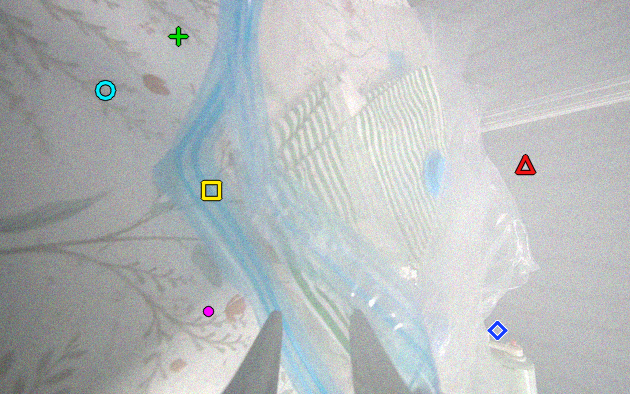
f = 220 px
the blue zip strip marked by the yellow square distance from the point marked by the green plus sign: 6.8 cm
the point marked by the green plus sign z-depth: 10.1 cm
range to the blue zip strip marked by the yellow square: 10.9 cm
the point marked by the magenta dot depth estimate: 10.5 cm
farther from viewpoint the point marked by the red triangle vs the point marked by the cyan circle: the point marked by the red triangle
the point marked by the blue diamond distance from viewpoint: 54.0 cm
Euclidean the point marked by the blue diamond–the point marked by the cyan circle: 77.8 cm
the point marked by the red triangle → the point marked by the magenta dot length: 73.6 cm
